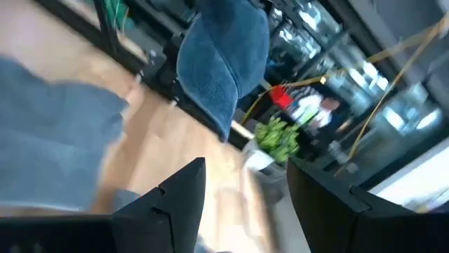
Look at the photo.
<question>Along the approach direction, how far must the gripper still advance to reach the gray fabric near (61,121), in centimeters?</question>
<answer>About 14.4 centimeters.</answer>
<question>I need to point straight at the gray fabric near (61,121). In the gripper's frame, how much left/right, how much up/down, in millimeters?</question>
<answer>Left by 199 millimeters, down by 27 millimeters.</answer>
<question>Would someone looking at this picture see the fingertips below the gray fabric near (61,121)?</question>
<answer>Yes.</answer>
